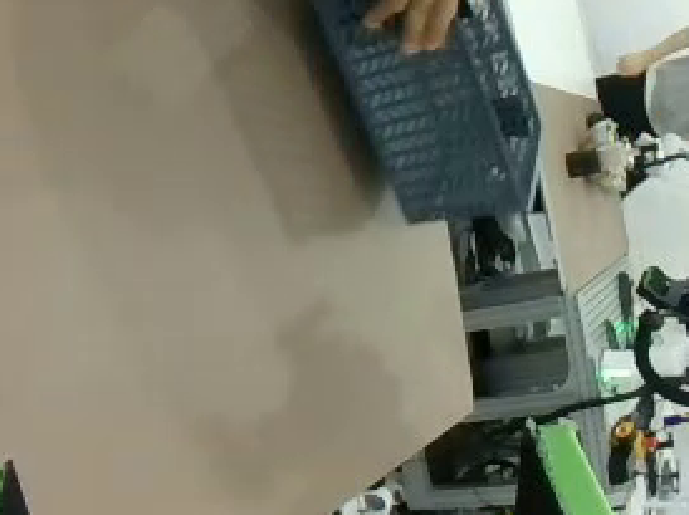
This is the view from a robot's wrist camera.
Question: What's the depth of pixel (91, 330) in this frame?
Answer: 56.0 centimeters

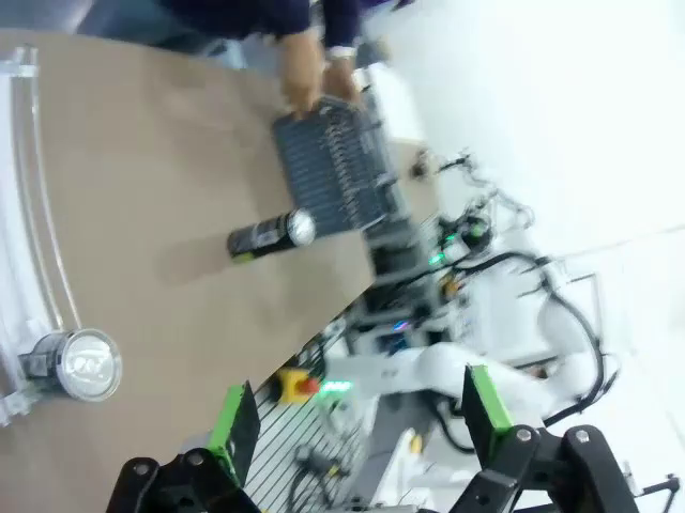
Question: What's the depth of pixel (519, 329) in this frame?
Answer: 382.4 centimeters

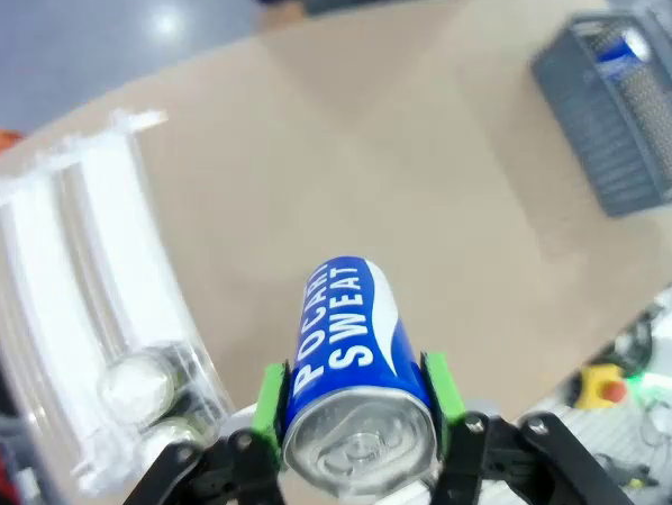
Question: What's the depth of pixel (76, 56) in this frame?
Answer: 130.9 centimeters

